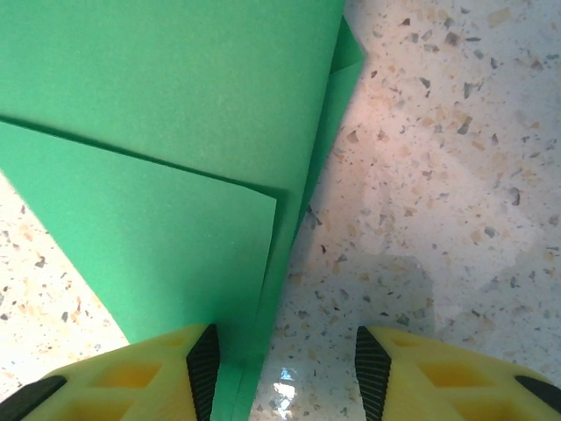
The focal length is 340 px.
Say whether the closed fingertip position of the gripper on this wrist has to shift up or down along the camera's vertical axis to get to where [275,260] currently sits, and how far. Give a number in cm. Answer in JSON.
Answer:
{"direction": "up", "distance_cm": 2.3}

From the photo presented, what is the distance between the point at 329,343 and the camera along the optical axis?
94 mm

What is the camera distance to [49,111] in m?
0.087

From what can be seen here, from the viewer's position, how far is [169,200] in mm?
87

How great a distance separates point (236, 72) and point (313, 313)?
0.064 meters

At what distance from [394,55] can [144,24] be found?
0.060 metres

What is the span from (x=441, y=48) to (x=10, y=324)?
14.1 centimetres

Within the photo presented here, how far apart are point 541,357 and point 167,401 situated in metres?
0.094

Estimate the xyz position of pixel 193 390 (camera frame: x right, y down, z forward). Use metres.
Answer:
(-0.019, 0.039, 0.075)

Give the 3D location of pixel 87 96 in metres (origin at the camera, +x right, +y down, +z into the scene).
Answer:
(-0.049, -0.030, 0.085)

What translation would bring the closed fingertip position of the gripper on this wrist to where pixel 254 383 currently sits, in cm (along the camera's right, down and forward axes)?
(-0.9, 1.3, 0.3)

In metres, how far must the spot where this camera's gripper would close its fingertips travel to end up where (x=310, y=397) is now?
0.019

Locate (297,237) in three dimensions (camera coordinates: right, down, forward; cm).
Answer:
(0.4, 0.6, 9.1)

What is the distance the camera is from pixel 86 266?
0.095 meters

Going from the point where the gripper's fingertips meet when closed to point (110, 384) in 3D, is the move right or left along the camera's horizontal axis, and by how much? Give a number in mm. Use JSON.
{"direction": "left", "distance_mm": 35}

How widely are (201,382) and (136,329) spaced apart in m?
0.028

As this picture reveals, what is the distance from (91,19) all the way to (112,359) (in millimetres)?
78

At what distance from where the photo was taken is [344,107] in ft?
0.280

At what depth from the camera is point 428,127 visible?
85 millimetres

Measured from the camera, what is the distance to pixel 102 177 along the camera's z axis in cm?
8.8

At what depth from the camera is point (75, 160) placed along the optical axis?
0.088 metres

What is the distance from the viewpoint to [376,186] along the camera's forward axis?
0.088 m
